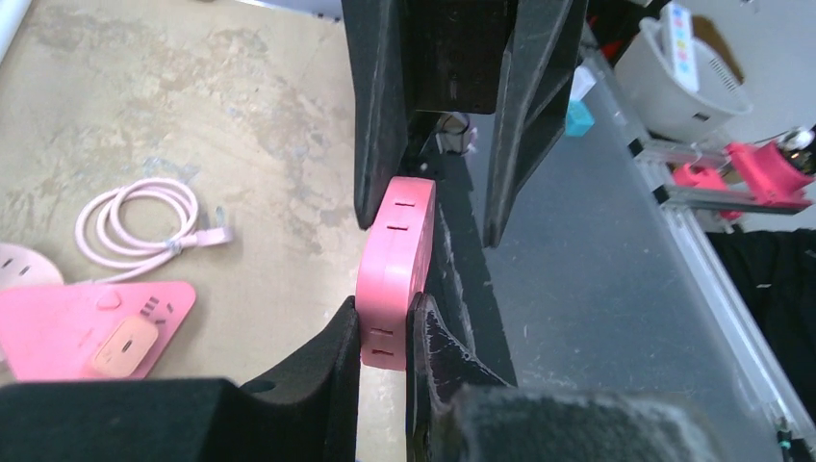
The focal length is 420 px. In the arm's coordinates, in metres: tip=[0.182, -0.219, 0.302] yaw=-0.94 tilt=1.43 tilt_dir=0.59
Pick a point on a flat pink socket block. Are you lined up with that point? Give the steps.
Flat pink socket block: at (395, 250)
Spot straight below the gripper: (392, 302)
Gap right in the picture ≈ -0.006 m
Gap up in the picture ≈ 0.006 m
Picture right, in the arm's axes = (cos(yaw), sin(yaw)) = (cos(-0.94), sin(-0.94)) = (0.590, -0.808)
Picture up, in the arm's axes = (-sin(yaw), cos(yaw)) = (0.808, 0.590)
Move = gap right * picture right + gap up * picture up = -0.006 * (0.590, -0.808) + 0.006 * (0.808, 0.590) = (0.001, 0.008) m
Target = tip + move = (0.182, -0.219) + (0.001, 0.008) = (0.183, -0.211) m
Distance to move = sqrt(0.001^2 + 0.008^2) = 0.008 m
Lined up (within 0.02 m)? 0.008 < 0.02, so yes
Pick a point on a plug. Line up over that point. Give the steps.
Plug: at (216, 234)
Spot straight below the gripper: (392, 302)
Gap right in the picture ≈ -0.120 m
Gap up in the picture ≈ 0.163 m
Picture right, in the arm's axes = (cos(yaw), sin(yaw)) = (cos(-0.94), sin(-0.94)) = (0.590, -0.808)
Picture up, in the arm's axes = (-sin(yaw), cos(yaw)) = (0.808, 0.590)
Move = gap right * picture right + gap up * picture up = -0.120 * (0.590, -0.808) + 0.163 * (0.808, 0.590) = (0.061, 0.193) m
Target = tip + move = (0.182, -0.219) + (0.061, 0.193) = (0.243, -0.026) m
Distance to move = sqrt(0.061^2 + 0.193^2) = 0.202 m
Lined up already (within 0.02 m)? 0.202 >= 0.02, so no
